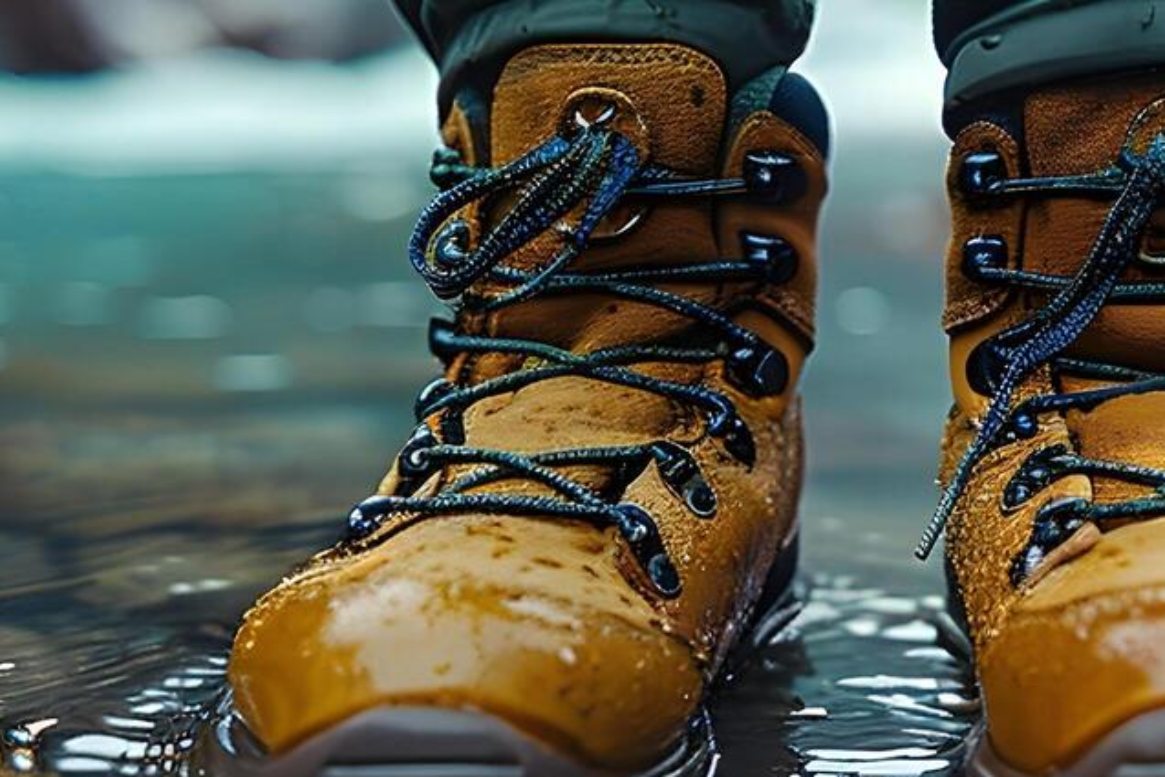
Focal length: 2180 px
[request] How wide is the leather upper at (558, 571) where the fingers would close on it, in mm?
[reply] 91 mm
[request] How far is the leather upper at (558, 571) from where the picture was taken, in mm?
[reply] 530 mm
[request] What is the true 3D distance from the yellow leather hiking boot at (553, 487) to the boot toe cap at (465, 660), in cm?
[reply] 8.5 cm
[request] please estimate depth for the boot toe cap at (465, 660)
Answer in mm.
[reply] 489 mm
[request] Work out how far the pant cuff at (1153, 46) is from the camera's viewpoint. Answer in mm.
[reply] 579 mm
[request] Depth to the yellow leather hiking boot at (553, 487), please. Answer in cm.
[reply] 56.4 cm
